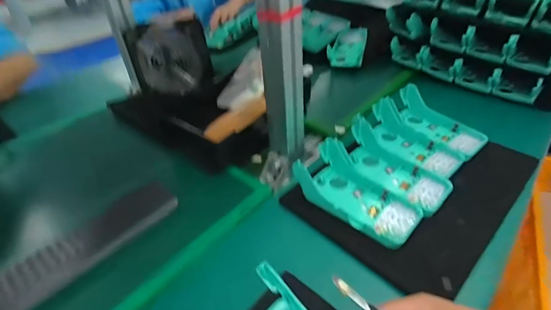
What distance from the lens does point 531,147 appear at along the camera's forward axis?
716 mm

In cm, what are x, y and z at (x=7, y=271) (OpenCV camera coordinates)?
(-42.1, 18.3, 51.4)

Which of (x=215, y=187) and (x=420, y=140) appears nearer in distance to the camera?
(x=215, y=187)

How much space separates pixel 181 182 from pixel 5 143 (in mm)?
433

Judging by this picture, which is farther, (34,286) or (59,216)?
(59,216)

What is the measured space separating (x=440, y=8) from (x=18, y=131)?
101.0cm

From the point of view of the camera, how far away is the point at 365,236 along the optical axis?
424mm

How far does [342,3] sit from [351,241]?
881 millimetres

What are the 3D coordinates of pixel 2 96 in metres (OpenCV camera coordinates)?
(-0.702, -0.151, 0.838)

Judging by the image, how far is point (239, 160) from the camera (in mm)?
564

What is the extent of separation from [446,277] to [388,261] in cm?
6.4

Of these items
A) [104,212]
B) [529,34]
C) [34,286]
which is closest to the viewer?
[34,286]

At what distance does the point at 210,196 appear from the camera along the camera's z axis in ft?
1.590

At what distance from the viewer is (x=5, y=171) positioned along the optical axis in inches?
25.85

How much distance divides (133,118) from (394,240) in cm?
57.2

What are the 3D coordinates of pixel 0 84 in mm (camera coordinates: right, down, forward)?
(-703, -179, 831)

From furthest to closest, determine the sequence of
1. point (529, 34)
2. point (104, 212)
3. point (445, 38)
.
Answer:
1. point (445, 38)
2. point (529, 34)
3. point (104, 212)

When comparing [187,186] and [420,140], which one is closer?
[187,186]

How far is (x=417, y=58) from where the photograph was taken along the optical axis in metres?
0.797

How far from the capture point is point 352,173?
493 mm

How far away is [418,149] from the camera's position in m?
0.562

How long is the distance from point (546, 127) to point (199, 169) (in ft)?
2.359

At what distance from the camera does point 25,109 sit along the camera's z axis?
813 mm
